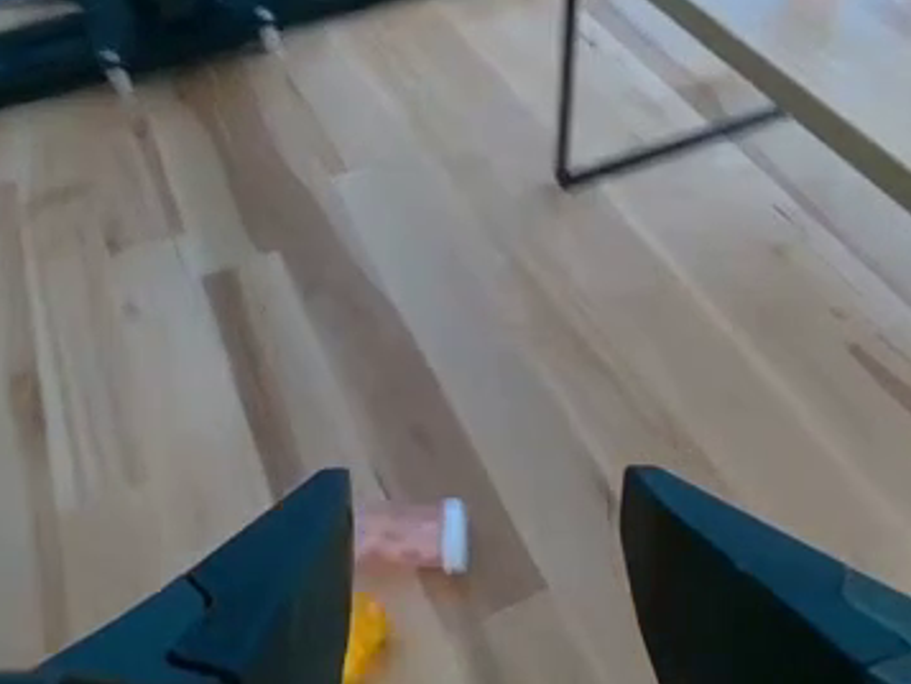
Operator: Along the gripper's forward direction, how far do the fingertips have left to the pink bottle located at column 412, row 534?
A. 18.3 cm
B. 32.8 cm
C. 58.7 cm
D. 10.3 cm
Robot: A. 18.3 cm
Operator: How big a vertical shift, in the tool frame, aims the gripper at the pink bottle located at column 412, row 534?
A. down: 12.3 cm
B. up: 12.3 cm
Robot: A. down: 12.3 cm
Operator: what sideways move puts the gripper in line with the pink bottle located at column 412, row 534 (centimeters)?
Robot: Left: 1.5 cm.
